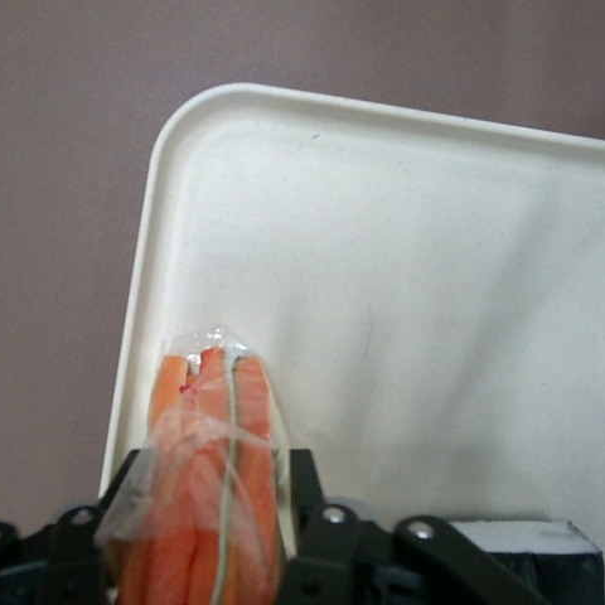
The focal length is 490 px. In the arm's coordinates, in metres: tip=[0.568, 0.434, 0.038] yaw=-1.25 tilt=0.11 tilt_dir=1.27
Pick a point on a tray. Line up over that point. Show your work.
Tray: pixel (435, 277)
Where the gripper would land: (224, 470)
Error right in the image ≈ 0.076 m
Error up in the image ≈ 0.059 m
Image right, in the arm's axes = (cos(yaw), sin(yaw)) = (cos(-1.25), sin(-1.25)) = (0.315, -0.949)
Image up, in the arm's axes = (-sin(yaw), cos(yaw)) = (0.949, 0.315)
Move = error right × image right + error up × image up = 0.076 × (0.315, -0.949) + 0.059 × (0.949, 0.315) = (0.080, -0.054) m
New position = tip + move = (0.568, 0.434) + (0.080, -0.054) = (0.648, 0.380) m
Distance to move = √(0.080² + (-0.054)²) = 0.097 m
Already lined up (within 0.02 m)? 0.097 ≥ 0.02, so no
